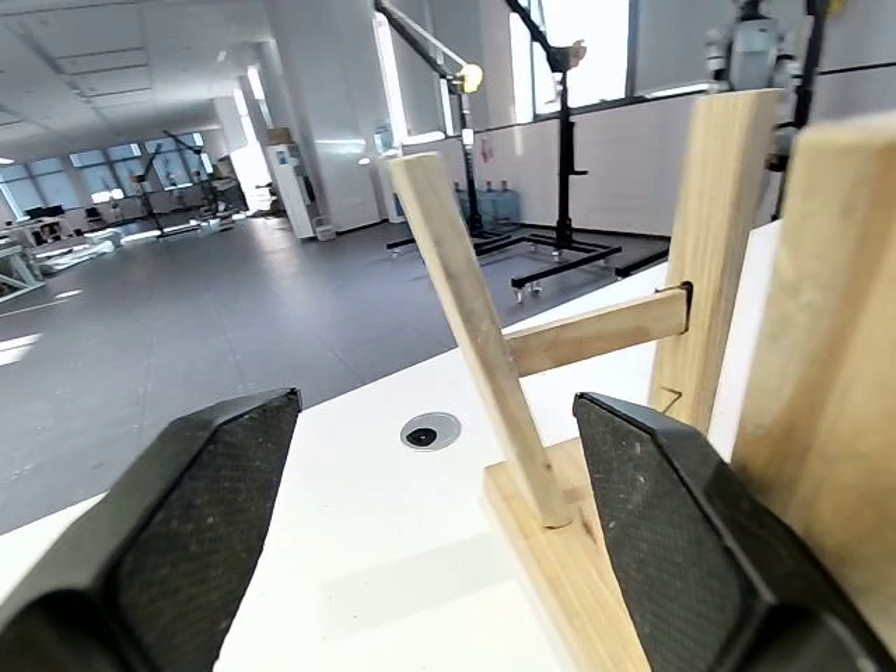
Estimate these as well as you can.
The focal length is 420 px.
What's the real length of the thin wooden crossbars at x=595, y=329, longest dimension?
approximately 9.1cm

